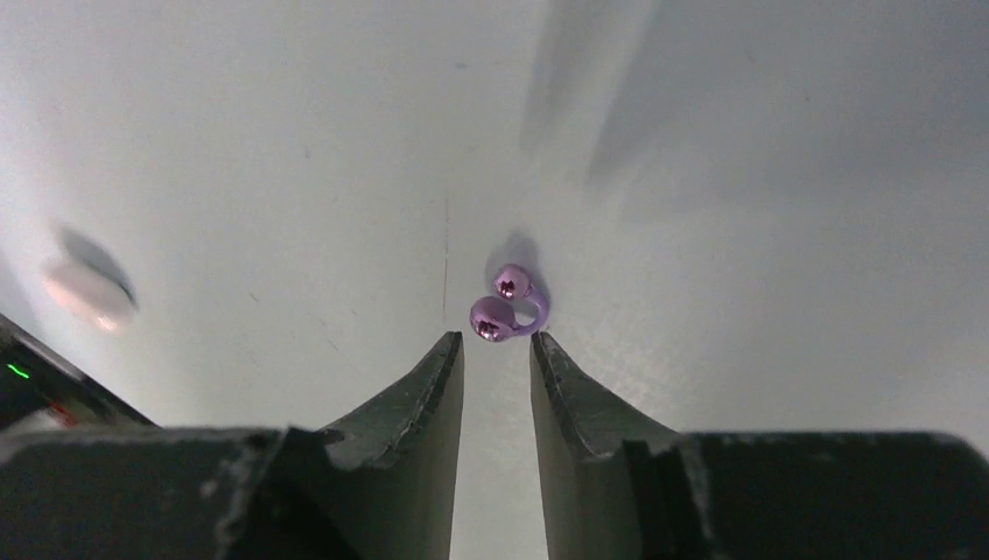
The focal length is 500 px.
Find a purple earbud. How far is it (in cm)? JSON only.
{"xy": [496, 326], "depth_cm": 18.2}
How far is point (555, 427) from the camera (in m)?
0.090
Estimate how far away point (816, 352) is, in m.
0.147
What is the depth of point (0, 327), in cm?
49.6
